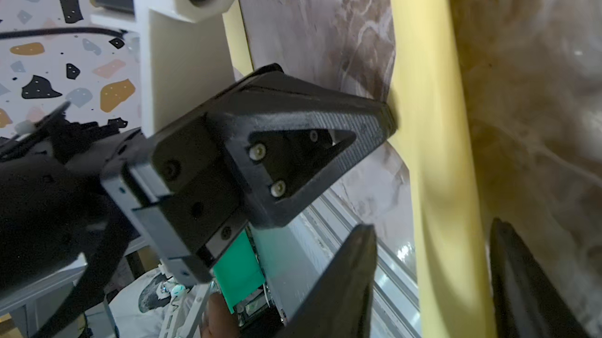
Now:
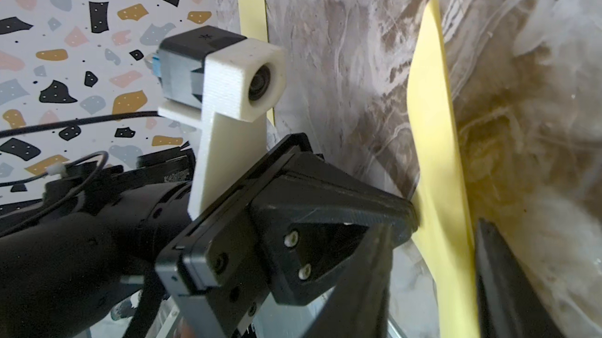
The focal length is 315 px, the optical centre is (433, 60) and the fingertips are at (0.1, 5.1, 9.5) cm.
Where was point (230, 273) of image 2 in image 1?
[185, 182]
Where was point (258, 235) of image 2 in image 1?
[219, 148]
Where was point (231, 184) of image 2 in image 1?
[193, 107]
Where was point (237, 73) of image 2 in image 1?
out of view
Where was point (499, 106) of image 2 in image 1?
out of view
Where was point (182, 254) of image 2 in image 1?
[126, 163]
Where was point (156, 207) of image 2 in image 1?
[121, 145]
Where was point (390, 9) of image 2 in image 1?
out of view
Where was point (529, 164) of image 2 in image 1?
[489, 7]
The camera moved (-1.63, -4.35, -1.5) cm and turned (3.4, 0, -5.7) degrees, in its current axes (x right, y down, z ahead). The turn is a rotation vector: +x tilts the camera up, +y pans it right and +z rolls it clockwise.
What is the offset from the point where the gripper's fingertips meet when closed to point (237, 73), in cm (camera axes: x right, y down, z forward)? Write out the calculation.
Same point in image 1: out of view, so can't triangulate
Estimated depth ≈ 14.3 cm
Right of the camera = (x − centre x) × depth / focal length = (237 − 433) × 14.3 / 315 = -8.9 cm
Down from the camera = (y − centre y) × depth / focal length = (73 − 60) × 14.3 / 315 = 0.6 cm
From the fingertips = (right, down, depth) − fingertips = (-8.9, 0.6, 14.3) − (0.1, 5.1, 9.5) = (-9.0, -4.5, 4.8) cm
Between the fingers? no
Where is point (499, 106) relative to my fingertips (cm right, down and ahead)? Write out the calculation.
Same point in image 1: out of view, so can't triangulate
Estimated depth ≈ 12.2 cm
Right of the camera = (x − centre x) × depth / focal length = (499 − 433) × 12.2 / 315 = 2.6 cm
Down from the camera = (y − centre y) × depth / focal length = (106 − 60) × 12.2 / 315 = 1.8 cm
From the fingertips = (right, down, depth) − fingertips = (2.6, 1.8, 12.2) − (0.1, 5.1, 9.5) = (2.5, -3.3, 2.7) cm
Between the fingers? no
